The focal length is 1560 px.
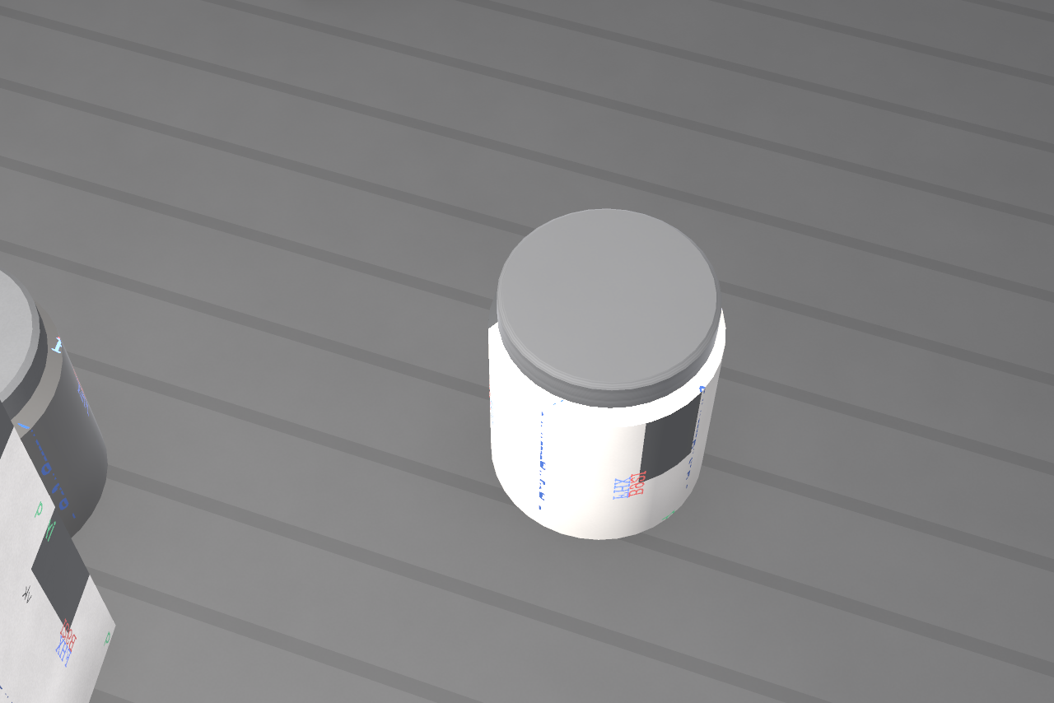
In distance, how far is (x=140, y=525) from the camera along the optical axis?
60.0 cm

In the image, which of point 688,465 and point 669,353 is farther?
point 688,465

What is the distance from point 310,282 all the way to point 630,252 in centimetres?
18.0

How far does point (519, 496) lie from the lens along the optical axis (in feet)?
1.937

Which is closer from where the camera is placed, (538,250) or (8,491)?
(8,491)

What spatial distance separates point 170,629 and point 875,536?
0.268 meters

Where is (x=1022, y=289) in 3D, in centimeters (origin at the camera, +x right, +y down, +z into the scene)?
(21.2, -2.7, 66.5)

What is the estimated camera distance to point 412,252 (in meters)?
0.675

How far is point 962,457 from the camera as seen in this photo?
2.029 feet

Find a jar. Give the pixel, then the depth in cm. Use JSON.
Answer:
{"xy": [603, 371], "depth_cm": 51.2}

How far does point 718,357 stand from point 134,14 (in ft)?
1.231

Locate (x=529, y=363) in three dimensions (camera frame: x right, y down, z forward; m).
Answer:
(0.001, 0.004, 0.517)

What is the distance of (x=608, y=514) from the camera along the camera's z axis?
1.883ft

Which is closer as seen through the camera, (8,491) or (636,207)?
(8,491)

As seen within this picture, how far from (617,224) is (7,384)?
0.214 metres

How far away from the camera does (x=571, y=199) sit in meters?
0.692

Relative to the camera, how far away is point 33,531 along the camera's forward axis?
485 mm

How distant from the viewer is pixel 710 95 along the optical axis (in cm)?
72.8
